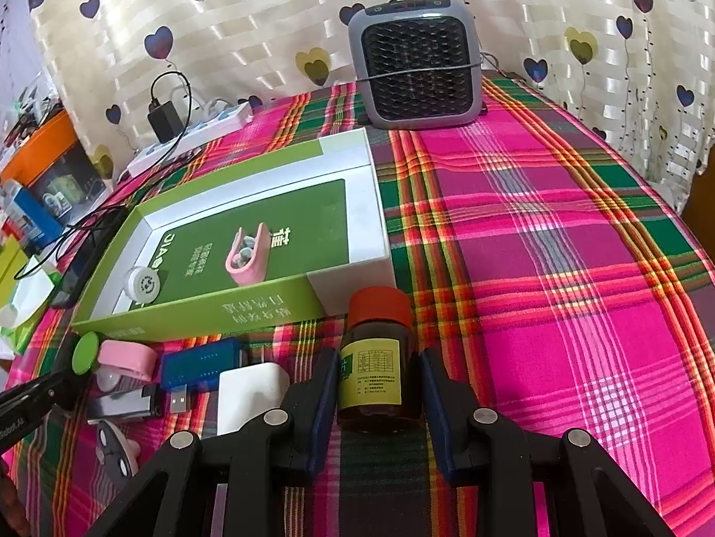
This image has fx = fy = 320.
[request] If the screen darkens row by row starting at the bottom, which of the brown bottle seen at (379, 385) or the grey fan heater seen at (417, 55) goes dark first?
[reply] The brown bottle.
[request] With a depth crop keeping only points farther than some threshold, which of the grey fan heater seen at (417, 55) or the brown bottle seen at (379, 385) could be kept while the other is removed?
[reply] The grey fan heater.
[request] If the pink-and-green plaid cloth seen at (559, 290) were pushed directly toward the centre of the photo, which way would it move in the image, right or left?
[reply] Left.
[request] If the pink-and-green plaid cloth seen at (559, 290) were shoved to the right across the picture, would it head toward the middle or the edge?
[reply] The edge.
